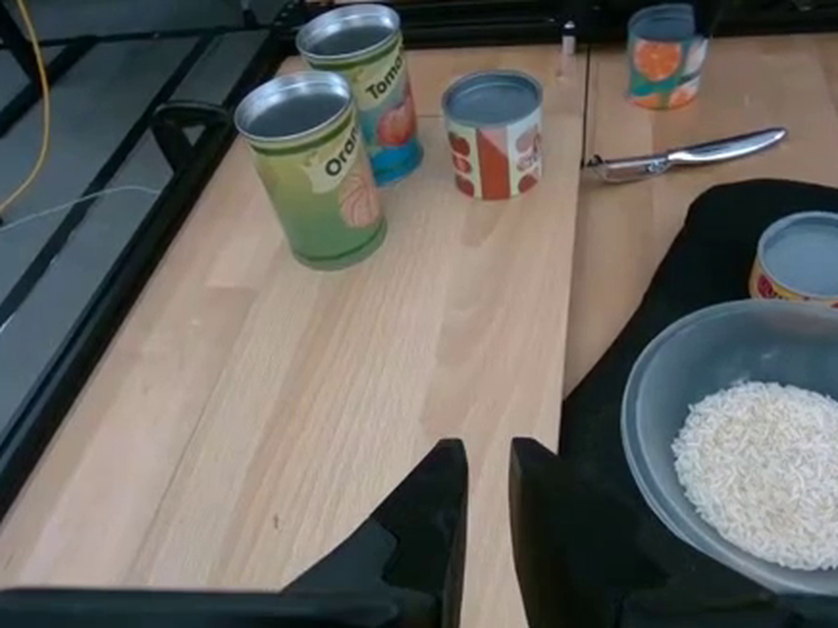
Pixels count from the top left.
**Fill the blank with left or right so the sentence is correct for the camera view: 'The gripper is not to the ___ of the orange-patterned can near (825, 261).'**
Right

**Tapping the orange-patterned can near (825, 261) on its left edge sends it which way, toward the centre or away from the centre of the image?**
Away from the centre

